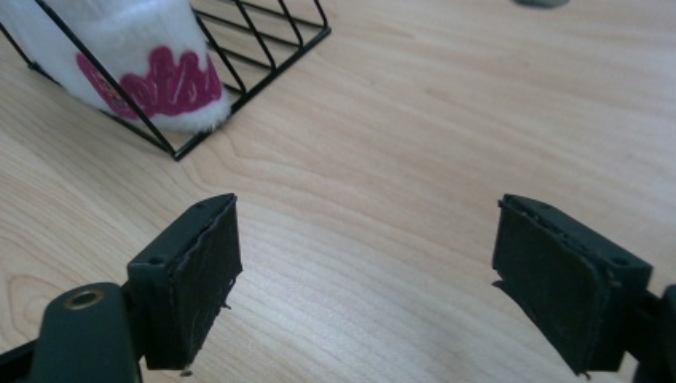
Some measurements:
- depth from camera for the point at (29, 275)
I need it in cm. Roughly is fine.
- 17 cm.
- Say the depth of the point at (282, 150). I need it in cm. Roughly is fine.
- 21 cm.
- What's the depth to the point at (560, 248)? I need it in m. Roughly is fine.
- 0.07 m.
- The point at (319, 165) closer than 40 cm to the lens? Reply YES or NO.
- YES.
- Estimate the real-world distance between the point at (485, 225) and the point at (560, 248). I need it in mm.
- 100 mm.
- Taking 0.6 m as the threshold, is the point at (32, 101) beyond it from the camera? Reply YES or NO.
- NO.
